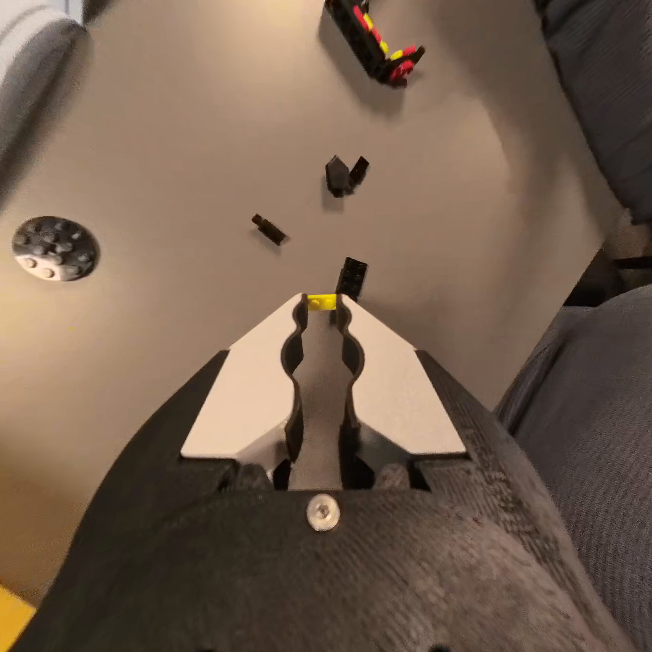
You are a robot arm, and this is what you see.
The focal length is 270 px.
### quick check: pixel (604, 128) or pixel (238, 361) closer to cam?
pixel (238, 361)

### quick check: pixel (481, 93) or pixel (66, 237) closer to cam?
pixel (66, 237)

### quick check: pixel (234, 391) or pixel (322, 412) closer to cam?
pixel (234, 391)

